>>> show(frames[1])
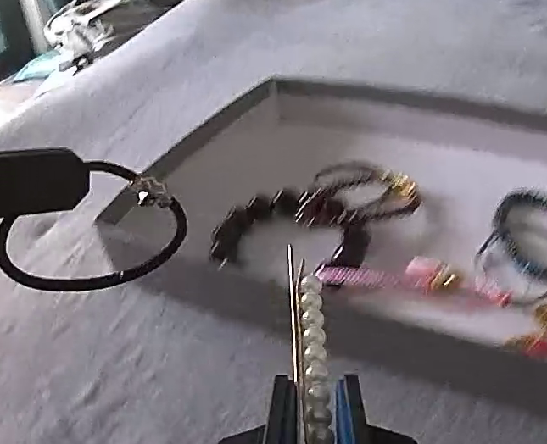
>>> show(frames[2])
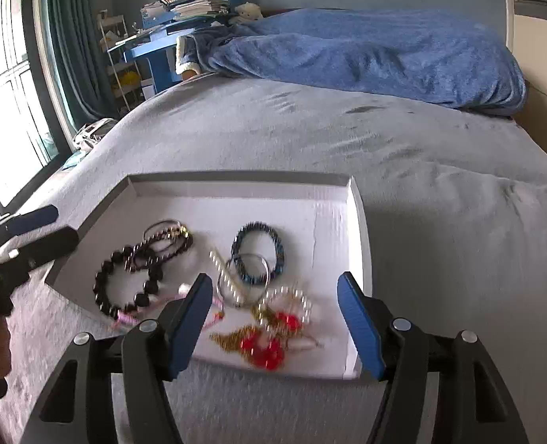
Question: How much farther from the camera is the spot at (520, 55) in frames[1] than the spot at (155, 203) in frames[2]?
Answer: 17.6 cm

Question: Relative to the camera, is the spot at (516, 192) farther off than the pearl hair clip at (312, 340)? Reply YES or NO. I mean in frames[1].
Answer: YES

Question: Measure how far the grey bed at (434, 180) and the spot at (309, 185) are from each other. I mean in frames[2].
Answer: 19.0 cm

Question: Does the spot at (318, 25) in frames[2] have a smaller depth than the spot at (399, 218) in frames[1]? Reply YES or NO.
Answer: NO

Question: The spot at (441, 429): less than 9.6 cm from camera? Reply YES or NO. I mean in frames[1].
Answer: NO

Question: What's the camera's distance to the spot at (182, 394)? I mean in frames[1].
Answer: 20.8 cm

